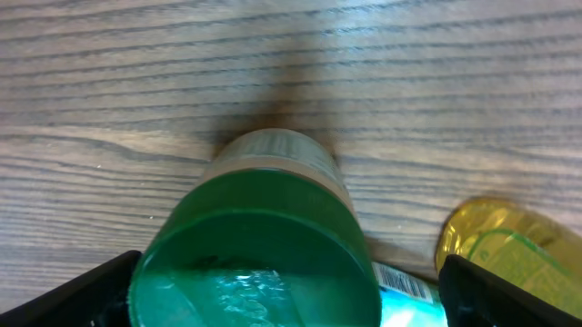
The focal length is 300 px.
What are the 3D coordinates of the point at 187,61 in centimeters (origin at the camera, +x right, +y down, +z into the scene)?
(-4.8, -4.7, 13.5)

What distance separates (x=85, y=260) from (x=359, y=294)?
17.3 cm

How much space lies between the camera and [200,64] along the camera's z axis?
0.444 feet

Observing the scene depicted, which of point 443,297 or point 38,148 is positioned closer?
point 443,297

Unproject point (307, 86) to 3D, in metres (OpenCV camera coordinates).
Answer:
(0.007, -0.036, 0.138)

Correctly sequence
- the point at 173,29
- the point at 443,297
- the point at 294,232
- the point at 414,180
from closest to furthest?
the point at 294,232
the point at 443,297
the point at 173,29
the point at 414,180

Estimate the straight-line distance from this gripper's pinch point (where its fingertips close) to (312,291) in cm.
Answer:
2.4

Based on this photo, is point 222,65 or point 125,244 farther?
point 125,244

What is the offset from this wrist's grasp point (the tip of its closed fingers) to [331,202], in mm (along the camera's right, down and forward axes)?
(12, -23, -8)

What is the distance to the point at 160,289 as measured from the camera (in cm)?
7.2

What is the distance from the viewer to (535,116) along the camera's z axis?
14.0 centimetres

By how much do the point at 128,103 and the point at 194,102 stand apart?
0.106ft

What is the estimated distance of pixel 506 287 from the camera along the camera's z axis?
71 millimetres

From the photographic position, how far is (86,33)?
0.433 feet

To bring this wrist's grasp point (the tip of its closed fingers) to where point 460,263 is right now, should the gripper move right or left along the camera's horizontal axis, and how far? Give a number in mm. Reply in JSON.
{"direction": "right", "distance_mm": 50}

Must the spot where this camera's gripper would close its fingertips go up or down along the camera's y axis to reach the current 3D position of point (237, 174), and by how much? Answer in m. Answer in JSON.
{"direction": "up", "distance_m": 0.031}

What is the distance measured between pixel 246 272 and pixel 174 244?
0.72 inches

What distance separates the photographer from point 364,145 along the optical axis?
146mm

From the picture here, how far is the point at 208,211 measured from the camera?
69 millimetres

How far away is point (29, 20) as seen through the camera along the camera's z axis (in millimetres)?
131

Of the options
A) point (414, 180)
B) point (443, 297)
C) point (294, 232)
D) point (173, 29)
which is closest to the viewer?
point (294, 232)

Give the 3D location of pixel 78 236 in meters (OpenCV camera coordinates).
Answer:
(-0.122, 0.042, 0.168)

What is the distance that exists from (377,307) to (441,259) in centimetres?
10.4

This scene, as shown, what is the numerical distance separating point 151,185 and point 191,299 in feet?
0.327

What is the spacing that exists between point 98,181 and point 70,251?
52mm

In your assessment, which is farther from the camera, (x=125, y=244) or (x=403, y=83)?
(x=125, y=244)

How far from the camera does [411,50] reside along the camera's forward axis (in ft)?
0.432
